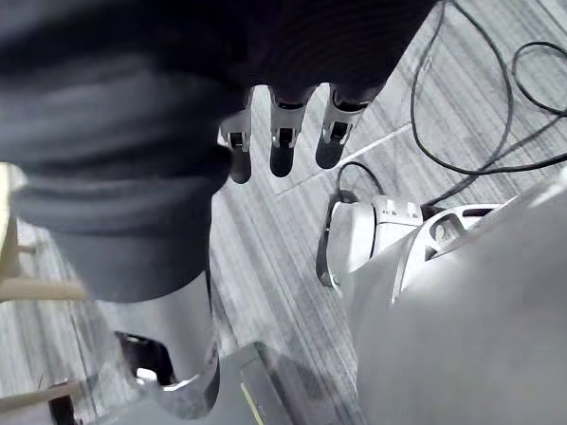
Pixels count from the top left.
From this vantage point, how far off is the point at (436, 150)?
It's about 59.3 centimeters away.
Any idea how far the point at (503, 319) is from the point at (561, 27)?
Close to 77.4 centimeters.
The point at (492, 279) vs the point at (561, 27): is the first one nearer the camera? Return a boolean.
true
